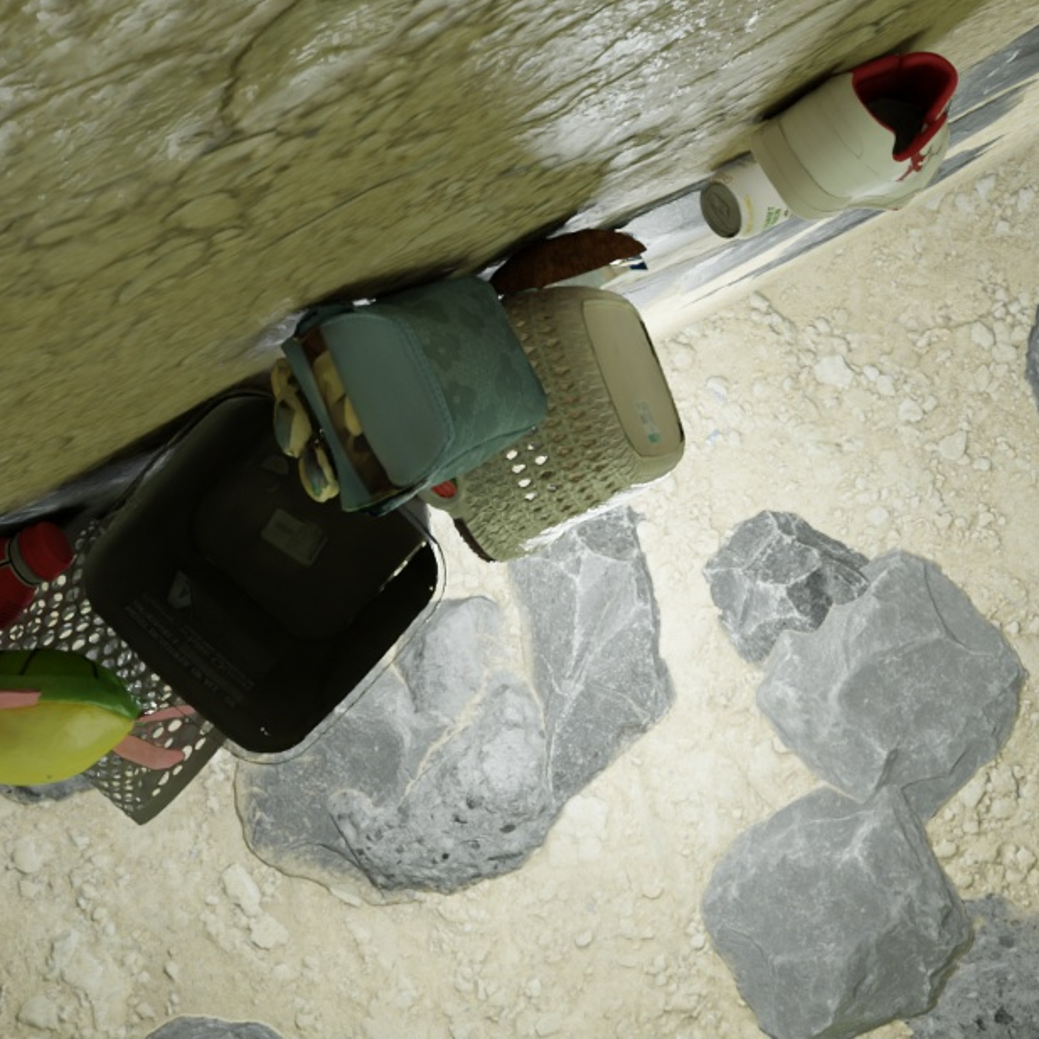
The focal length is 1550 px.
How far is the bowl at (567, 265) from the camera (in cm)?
101.5
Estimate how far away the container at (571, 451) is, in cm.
109.0
